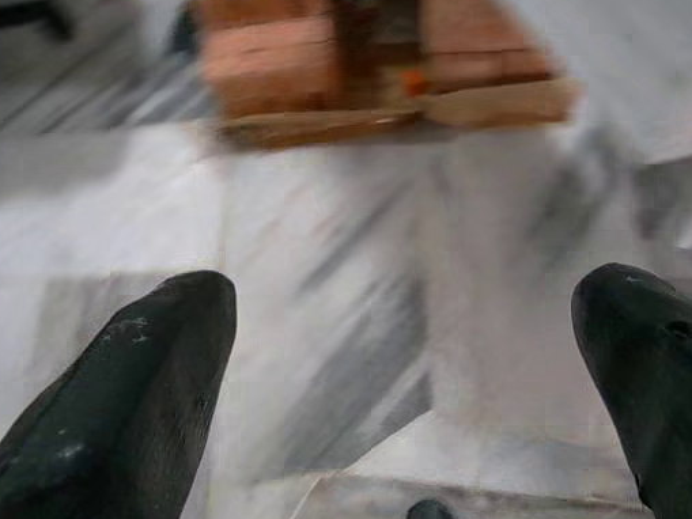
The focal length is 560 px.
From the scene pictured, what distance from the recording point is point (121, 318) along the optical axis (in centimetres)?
7.6

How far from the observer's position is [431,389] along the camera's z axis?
73.1 cm

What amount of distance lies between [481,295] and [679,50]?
406 millimetres

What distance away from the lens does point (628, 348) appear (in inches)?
3.09

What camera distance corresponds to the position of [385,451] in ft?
2.323

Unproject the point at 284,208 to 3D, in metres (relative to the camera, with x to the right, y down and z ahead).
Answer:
(-0.096, -0.080, 0.886)

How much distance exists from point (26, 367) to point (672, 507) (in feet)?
3.179

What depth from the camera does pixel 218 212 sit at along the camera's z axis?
0.905m

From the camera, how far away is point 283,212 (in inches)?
34.76

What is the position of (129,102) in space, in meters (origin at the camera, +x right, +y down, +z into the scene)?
(-0.391, -0.285, 1.034)

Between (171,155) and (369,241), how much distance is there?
386 millimetres

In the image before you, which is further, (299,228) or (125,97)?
(125,97)

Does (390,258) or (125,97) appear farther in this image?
(125,97)

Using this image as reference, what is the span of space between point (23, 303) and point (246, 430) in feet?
1.457

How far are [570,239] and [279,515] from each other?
548 mm

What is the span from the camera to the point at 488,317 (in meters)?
0.760

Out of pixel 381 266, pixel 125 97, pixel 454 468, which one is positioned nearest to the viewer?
pixel 454 468

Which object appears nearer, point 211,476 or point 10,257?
point 211,476

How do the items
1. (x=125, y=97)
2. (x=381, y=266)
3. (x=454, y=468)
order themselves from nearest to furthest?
1. (x=454, y=468)
2. (x=381, y=266)
3. (x=125, y=97)

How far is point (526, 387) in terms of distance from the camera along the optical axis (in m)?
0.706

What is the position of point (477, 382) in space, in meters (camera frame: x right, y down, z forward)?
(0.174, 0.163, 0.722)

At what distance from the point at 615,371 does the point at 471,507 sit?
64.7 cm

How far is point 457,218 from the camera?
0.833 metres
